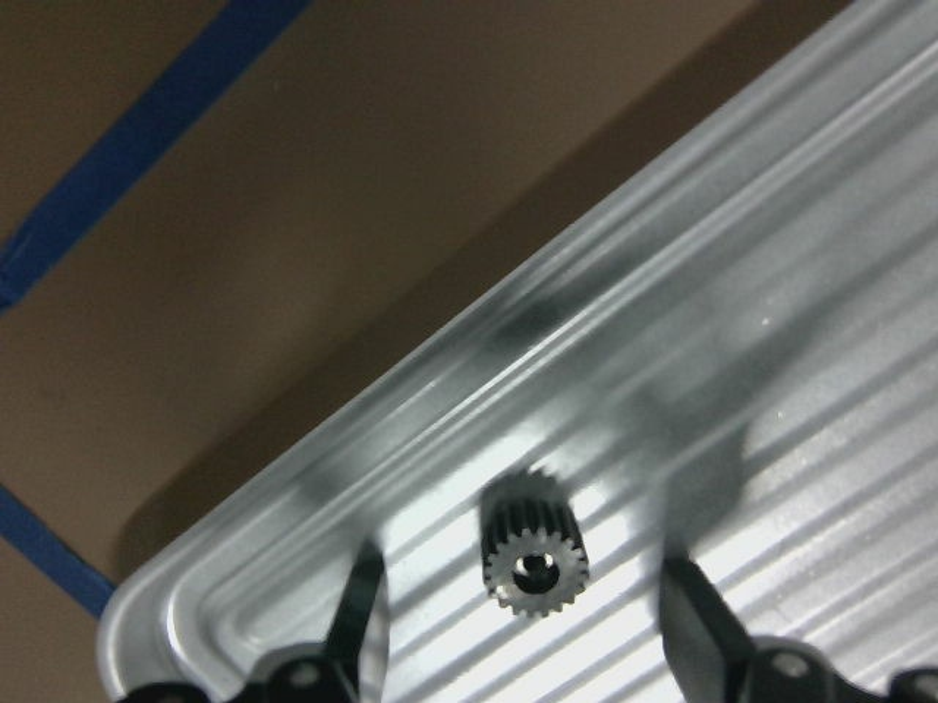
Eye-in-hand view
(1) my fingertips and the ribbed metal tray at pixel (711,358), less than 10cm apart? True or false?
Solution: True
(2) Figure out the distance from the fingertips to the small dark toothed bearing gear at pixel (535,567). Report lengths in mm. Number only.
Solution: 23
